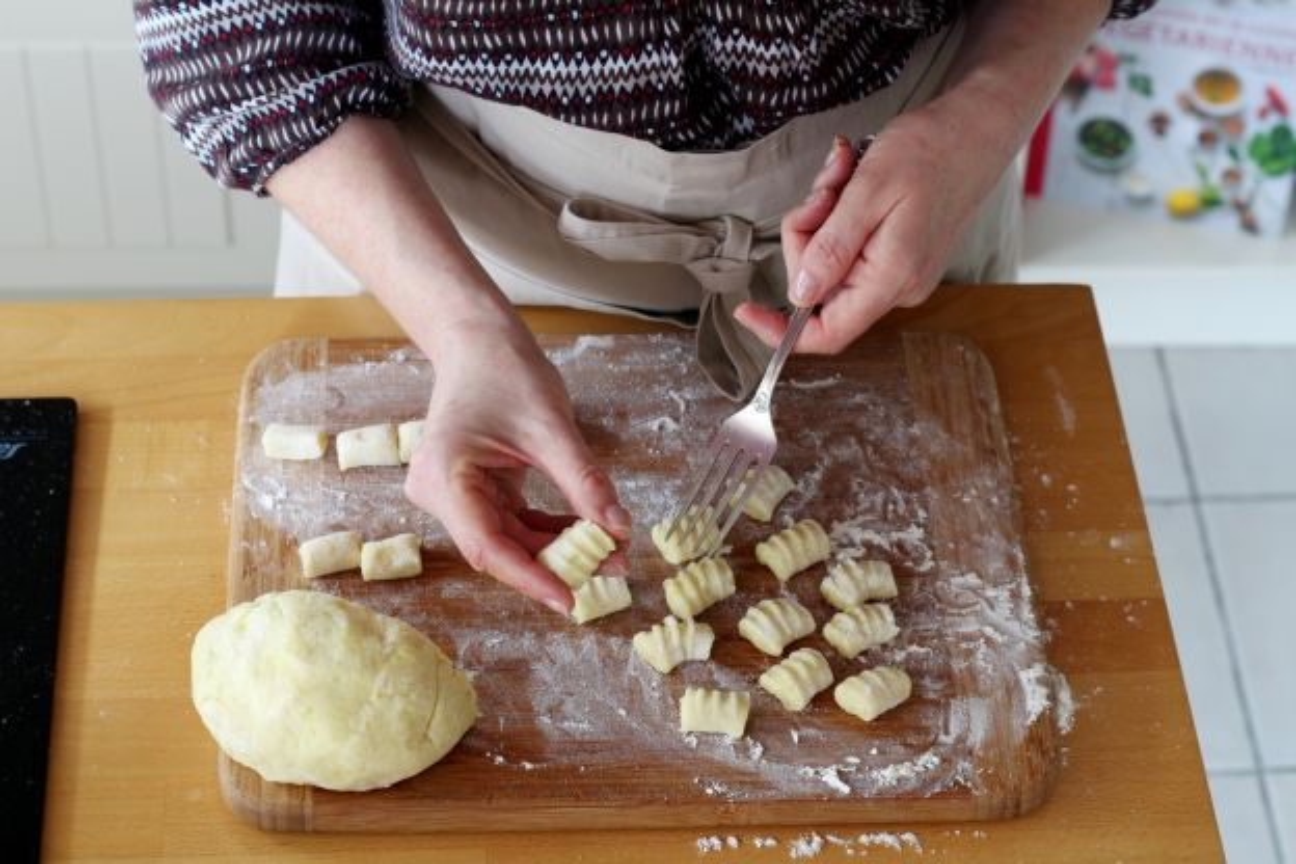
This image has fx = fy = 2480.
### Could you work out the distance between the ball of dough at (327, 692) and the beige apron at (644, 210) (cm)?
31.2

### Can you tell how far the metal fork is from the camera (cm)?
120.0

### From this vantage point, how far off is the ball of dough (cm)?
108.9

### In the actual world, the gnocchi dumpling at (794, 549) is how far from the wooden cutting board at (588, 682) (cm)?
12.1

### Please tell me the depth of the surface at (376, 565) as seen from the camera. In cm, please.
116.6

